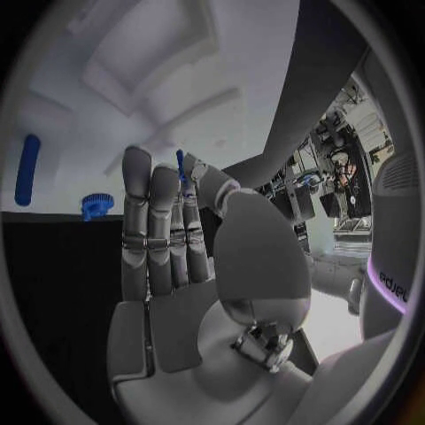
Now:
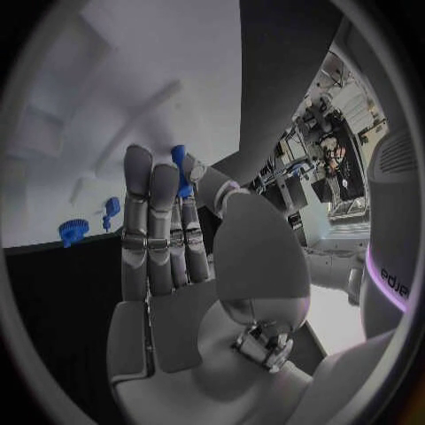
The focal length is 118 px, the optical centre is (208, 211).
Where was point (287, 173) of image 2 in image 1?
[297, 183]
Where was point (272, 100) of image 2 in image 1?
[296, 115]
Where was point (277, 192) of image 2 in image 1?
[286, 201]
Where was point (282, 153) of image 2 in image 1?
[293, 162]
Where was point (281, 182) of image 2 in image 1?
[290, 191]
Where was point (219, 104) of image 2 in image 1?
[259, 112]
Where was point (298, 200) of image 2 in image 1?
[306, 211]
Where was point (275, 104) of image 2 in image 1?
[299, 118]
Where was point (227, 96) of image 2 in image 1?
[266, 108]
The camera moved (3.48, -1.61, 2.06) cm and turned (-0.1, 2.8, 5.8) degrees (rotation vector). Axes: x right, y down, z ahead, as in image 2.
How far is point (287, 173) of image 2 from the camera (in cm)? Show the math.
Same point in image 1: (297, 183)
Lens distortion: too large to triangulate
Depth ≈ 111.4 cm
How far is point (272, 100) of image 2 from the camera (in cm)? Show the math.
Same point in image 1: (296, 115)
Lens distortion: too large to triangulate
Depth ≈ 11.7 cm
